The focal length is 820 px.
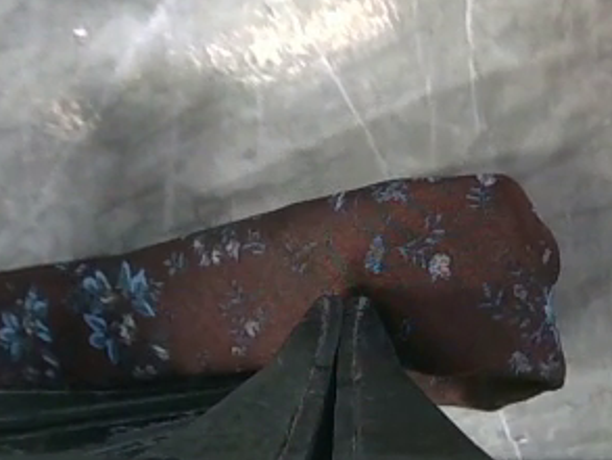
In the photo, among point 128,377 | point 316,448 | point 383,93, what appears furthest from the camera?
point 128,377

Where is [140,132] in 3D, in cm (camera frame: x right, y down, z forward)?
(-4.0, -2.4, 20.3)

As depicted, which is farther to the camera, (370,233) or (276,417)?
(370,233)

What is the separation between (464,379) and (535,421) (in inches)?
1.55

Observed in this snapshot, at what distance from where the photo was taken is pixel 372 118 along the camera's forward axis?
18.2 centimetres

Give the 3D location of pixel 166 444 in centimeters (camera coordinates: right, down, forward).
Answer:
(-1.4, 2.2, 8.5)

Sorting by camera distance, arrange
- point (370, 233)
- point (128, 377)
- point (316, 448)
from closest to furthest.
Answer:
point (316, 448) → point (370, 233) → point (128, 377)

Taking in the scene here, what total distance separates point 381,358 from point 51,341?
0.126m

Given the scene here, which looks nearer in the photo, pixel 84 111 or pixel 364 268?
pixel 364 268

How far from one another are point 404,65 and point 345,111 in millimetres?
17

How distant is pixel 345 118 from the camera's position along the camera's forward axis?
0.184 meters

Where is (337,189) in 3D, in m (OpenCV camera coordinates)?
(0.007, -0.009, 0.189)

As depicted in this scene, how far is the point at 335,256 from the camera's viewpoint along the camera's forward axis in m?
0.159

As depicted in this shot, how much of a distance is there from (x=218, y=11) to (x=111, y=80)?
0.033 meters

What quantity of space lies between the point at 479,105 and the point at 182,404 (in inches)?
3.69

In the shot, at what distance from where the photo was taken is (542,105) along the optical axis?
169 millimetres

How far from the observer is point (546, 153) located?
171mm

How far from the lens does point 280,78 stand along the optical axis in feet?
0.615

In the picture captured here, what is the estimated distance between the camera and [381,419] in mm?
90

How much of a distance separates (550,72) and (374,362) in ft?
0.283

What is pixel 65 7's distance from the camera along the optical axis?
202mm

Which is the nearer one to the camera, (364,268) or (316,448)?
(316,448)

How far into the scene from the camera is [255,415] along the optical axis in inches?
3.66
